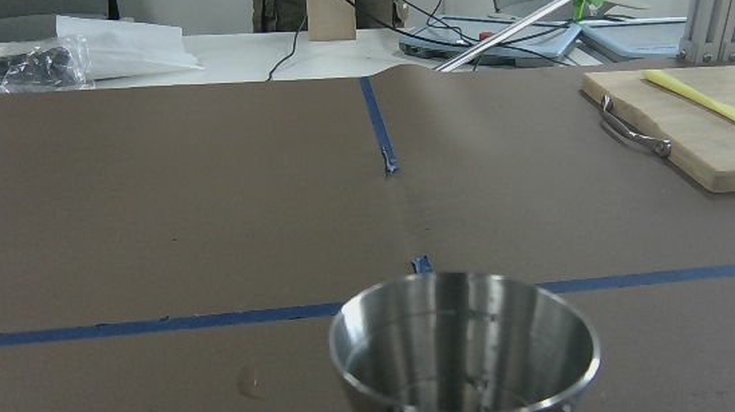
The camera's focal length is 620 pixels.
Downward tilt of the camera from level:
29°
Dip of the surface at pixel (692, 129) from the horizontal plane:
1°
